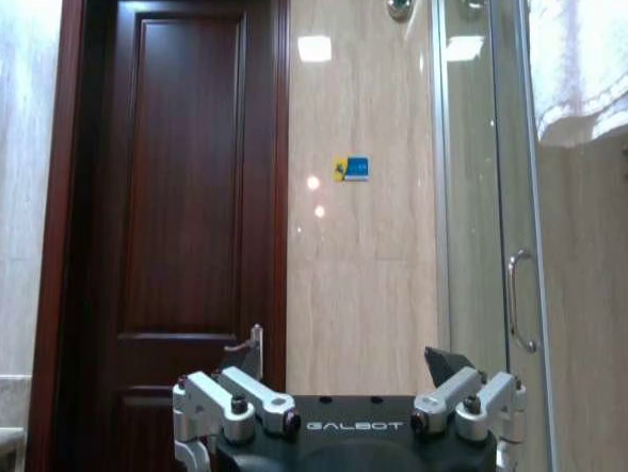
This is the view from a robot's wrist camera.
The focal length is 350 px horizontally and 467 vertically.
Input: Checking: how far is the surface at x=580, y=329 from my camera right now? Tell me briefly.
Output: Approximately 1.09 m.
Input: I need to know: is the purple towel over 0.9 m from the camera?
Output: This photo doesn't show any purple towel.
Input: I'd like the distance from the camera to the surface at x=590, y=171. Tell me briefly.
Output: Looks like 1.15 m.
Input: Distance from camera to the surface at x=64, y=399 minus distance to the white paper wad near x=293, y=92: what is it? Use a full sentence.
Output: I can't answer that: there isn't a white paper wad in the photo.
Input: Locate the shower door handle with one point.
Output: x=517, y=300
